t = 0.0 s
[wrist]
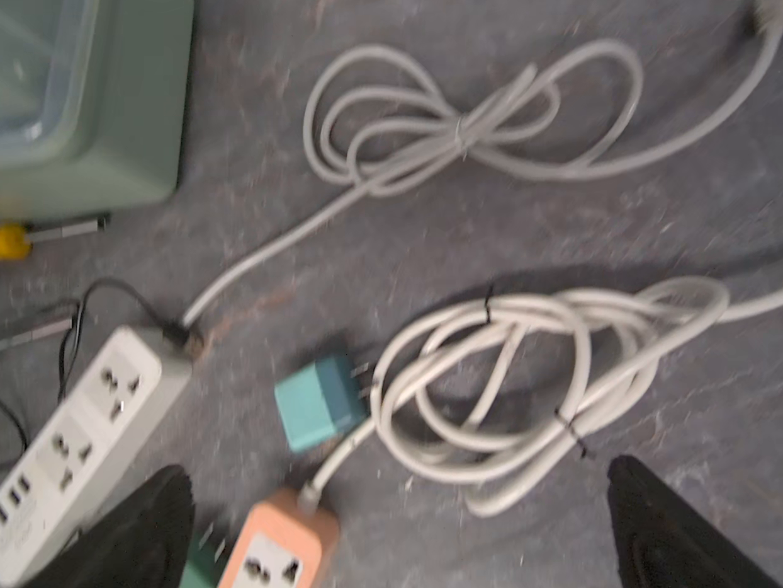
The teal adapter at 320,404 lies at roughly 25.6 cm from the camera.
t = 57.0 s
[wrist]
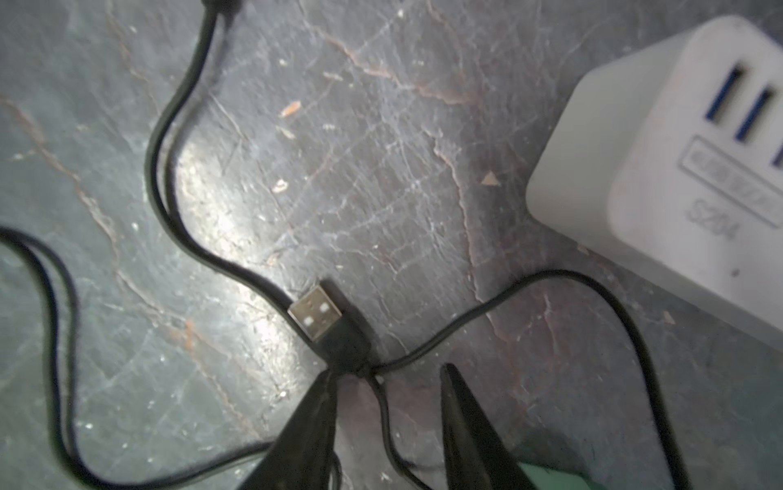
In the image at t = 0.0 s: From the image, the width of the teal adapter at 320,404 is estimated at 5.2 cm.
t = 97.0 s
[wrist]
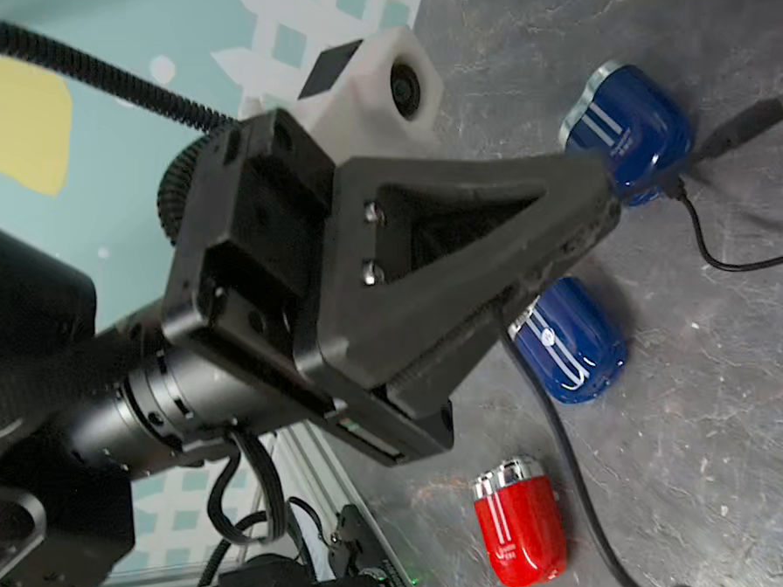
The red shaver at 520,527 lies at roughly 35.3 cm from the camera.
